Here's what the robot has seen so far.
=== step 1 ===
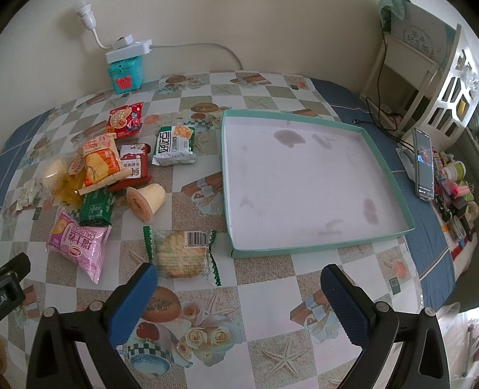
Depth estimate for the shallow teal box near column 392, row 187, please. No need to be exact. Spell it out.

Two hundred seventy-one millimetres

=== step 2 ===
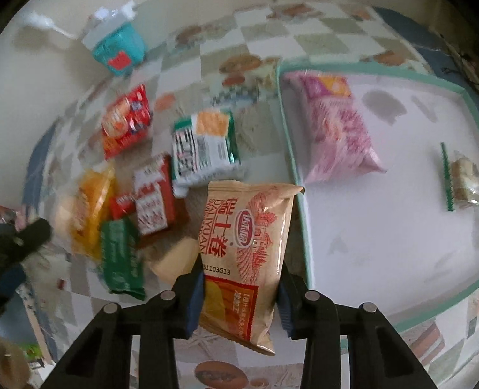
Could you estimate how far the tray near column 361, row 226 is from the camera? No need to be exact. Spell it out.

One hundred twenty-nine millimetres

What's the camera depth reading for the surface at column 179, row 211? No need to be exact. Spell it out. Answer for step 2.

One hundred fifty-two millimetres

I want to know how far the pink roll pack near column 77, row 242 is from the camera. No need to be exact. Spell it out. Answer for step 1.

One hundred fifty-four millimetres

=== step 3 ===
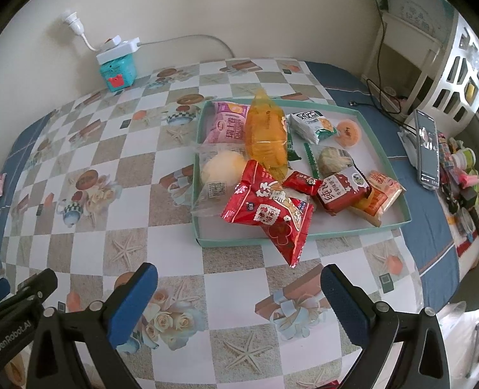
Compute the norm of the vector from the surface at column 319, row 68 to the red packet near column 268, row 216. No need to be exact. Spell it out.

Five hundred thirty-nine millimetres

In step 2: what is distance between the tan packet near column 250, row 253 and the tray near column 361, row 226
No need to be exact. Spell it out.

Ninety-seven millimetres

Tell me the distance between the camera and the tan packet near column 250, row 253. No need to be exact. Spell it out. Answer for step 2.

Ninety-one millimetres

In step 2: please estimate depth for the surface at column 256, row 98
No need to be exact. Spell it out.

One hundred eighty-three millimetres

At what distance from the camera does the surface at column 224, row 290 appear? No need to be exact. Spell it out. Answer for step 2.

Ninety millimetres

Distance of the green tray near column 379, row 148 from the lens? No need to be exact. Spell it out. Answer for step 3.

Two hundred sixty-seven millimetres

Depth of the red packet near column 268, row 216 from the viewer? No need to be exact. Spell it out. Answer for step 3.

One hundred fifty-one millimetres

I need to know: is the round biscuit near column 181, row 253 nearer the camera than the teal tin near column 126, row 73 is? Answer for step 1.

Yes

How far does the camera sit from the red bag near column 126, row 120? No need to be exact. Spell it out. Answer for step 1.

Two hundred seventy-eight millimetres

